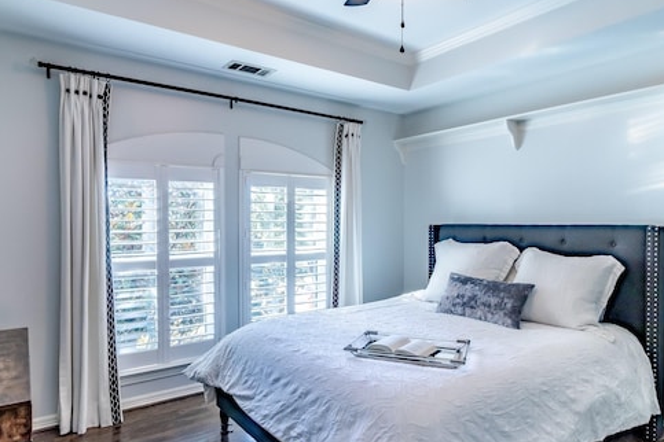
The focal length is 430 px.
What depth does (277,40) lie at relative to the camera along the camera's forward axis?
119 inches

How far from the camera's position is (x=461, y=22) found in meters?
3.16

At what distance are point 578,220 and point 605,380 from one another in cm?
144

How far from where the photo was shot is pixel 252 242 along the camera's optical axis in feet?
11.8

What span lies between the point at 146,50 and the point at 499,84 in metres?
2.73

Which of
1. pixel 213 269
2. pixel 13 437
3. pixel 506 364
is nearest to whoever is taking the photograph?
pixel 13 437

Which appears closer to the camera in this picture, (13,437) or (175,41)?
(13,437)

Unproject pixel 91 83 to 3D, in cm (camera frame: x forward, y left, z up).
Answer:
(280, 158, 90)

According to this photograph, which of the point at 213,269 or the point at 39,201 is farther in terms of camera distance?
the point at 213,269

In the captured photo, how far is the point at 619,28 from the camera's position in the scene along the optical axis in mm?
2688

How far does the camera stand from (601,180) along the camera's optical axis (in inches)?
127

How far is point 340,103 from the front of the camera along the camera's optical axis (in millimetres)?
4226

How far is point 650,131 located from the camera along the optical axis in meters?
3.00

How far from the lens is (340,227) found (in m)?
4.11

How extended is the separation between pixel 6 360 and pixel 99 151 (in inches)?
61.0

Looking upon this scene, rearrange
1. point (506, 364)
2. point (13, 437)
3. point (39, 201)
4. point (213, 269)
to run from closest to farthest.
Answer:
point (13, 437) < point (506, 364) < point (39, 201) < point (213, 269)

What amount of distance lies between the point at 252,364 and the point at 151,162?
1.69 meters

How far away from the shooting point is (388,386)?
1.71m

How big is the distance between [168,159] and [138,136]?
10.1 inches

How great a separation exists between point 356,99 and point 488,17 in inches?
53.1

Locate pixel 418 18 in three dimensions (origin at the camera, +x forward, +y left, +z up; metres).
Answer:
(3.08, -0.58, 1.38)

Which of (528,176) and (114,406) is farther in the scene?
(528,176)

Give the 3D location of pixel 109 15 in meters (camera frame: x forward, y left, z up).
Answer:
(2.40, 1.25, 1.14)
